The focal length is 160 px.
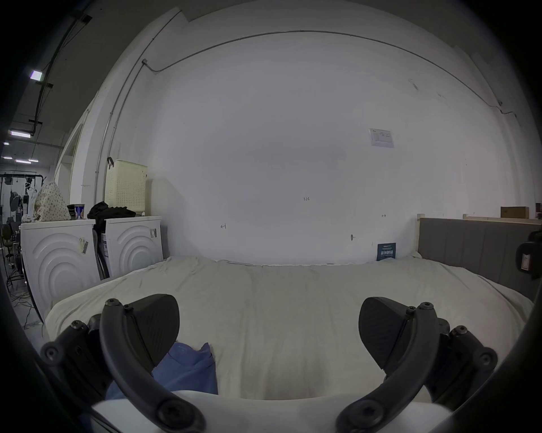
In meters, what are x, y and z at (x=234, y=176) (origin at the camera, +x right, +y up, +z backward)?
(-0.164, 0.183, -0.691)

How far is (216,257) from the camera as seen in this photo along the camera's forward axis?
2.364 ft

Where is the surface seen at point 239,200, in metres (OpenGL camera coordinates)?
(-0.138, 0.072, -0.693)

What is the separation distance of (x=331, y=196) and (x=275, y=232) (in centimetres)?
28.7

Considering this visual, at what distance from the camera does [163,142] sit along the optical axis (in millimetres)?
727

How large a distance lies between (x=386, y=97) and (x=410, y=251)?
2.872 ft

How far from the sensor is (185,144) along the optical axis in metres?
0.711

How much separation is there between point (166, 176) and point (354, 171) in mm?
943

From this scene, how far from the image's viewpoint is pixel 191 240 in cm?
73.2

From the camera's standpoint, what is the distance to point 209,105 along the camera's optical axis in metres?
0.687

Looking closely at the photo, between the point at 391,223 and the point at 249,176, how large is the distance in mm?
699

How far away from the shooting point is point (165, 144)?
0.725 m

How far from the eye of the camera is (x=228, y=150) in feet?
2.262

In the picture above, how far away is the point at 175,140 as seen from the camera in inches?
28.23

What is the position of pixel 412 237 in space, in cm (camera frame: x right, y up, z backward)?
(73.3, -10.7, -61.7)

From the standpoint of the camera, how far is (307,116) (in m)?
0.648

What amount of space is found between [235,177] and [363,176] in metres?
0.578

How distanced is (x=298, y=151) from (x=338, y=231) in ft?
1.278
